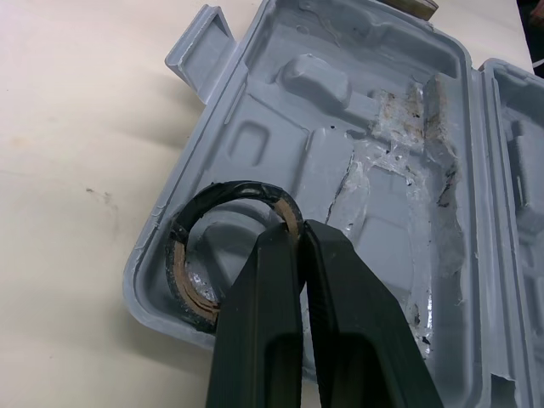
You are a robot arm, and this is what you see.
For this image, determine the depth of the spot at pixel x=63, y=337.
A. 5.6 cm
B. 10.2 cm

B. 10.2 cm

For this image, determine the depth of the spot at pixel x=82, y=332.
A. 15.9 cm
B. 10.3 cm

B. 10.3 cm

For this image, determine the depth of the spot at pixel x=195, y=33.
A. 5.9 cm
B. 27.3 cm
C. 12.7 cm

C. 12.7 cm

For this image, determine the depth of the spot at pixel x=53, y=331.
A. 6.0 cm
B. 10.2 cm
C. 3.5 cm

B. 10.2 cm

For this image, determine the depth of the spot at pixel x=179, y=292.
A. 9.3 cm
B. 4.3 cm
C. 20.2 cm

A. 9.3 cm

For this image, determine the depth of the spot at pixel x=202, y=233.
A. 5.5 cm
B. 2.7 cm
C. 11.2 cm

C. 11.2 cm

